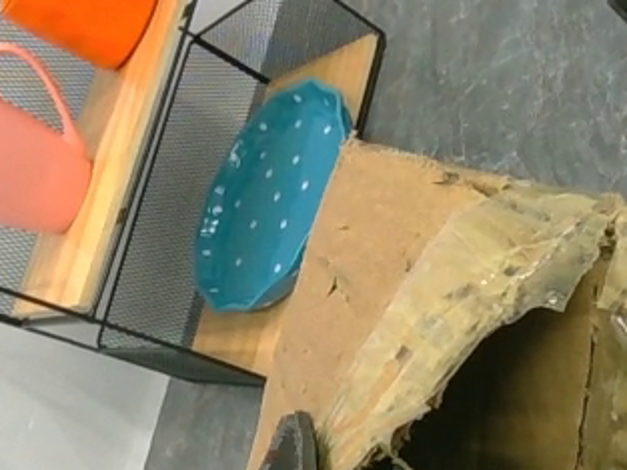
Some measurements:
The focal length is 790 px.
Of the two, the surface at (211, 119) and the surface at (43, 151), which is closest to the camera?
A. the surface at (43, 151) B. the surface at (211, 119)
A.
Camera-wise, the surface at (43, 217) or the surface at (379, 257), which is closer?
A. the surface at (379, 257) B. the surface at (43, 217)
A.
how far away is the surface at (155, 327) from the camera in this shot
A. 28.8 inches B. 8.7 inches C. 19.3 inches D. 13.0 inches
A.
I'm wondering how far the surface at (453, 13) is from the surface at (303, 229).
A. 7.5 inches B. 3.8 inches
A.
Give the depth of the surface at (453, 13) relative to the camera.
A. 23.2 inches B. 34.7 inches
A.
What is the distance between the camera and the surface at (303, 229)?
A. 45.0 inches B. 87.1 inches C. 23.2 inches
C.
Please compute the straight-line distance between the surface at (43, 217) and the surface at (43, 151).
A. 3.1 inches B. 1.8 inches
B.
